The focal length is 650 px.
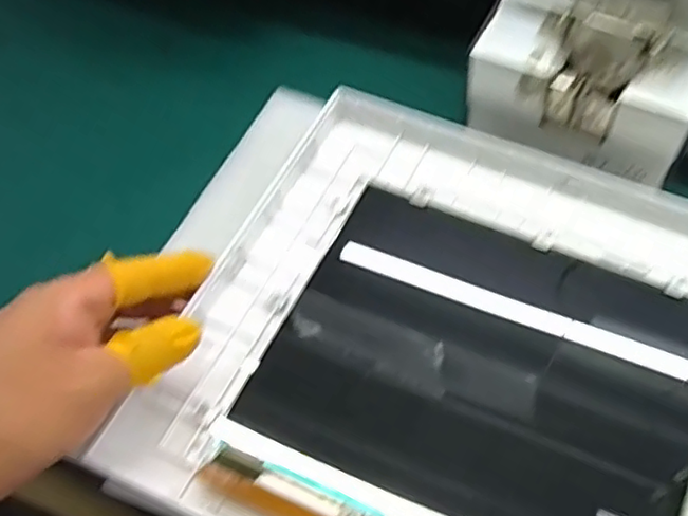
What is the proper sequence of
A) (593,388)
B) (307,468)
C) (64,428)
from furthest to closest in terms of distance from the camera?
1. (593,388)
2. (307,468)
3. (64,428)

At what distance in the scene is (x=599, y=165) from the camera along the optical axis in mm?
374

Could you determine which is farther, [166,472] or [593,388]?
[593,388]

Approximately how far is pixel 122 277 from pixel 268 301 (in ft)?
0.249

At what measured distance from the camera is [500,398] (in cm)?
98.4

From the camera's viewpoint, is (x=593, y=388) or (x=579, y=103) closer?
(x=579, y=103)

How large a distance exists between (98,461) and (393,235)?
29.16 inches

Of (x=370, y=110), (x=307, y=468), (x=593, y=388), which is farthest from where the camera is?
(x=593, y=388)

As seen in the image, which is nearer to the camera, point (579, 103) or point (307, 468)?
point (579, 103)

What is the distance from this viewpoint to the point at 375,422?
1.229 m

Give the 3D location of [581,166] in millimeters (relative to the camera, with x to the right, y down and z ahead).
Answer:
(140, -52, 377)

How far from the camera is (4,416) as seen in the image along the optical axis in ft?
0.853

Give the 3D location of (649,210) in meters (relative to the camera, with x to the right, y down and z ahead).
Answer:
(0.174, -0.026, 0.358)

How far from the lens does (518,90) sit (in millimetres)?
366

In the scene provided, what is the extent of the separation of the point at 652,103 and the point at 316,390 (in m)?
0.989

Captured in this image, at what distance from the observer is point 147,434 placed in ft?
1.055

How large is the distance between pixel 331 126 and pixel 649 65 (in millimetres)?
183

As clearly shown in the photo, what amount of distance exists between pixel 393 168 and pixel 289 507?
0.205 meters

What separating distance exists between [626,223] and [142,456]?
283 mm

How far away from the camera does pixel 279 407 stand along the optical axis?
1.239 meters

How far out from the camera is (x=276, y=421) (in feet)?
4.051

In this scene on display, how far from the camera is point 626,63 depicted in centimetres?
33.1

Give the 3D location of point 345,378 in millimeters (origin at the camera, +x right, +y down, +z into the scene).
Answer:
(7, 235, 1243)
